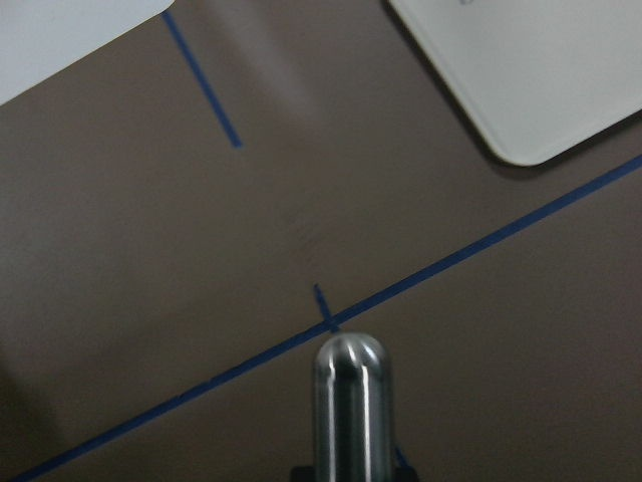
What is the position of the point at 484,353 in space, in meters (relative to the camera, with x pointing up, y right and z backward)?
(-0.099, 0.146, -0.418)

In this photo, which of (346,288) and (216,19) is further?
(216,19)

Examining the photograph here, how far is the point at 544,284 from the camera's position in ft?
1.379

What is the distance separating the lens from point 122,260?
1.591ft

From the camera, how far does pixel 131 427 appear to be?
1.498 ft

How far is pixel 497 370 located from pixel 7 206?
21.14 inches

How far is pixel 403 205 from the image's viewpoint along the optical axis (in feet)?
1.478

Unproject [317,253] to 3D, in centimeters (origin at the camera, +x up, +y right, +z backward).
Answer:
(-1.0, -0.4, -45.6)

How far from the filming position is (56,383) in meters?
0.475

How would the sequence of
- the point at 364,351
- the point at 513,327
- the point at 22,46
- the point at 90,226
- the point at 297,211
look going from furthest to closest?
1. the point at 22,46
2. the point at 90,226
3. the point at 297,211
4. the point at 513,327
5. the point at 364,351

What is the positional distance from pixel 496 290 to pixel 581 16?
28.3 centimetres

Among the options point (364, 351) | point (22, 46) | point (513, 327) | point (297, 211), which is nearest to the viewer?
point (364, 351)

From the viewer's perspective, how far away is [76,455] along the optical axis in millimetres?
461

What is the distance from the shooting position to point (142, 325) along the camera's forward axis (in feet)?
1.545

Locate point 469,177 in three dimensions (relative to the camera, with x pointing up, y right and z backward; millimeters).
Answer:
(63, 142, -445)

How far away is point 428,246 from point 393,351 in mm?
104

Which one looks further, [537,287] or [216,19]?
[216,19]

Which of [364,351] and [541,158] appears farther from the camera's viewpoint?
[541,158]

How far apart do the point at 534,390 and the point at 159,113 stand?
46.1 centimetres

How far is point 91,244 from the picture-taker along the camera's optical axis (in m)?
0.493

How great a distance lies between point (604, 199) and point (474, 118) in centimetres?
13.8

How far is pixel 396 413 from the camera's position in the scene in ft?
1.382

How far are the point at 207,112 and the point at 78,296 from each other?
0.771ft
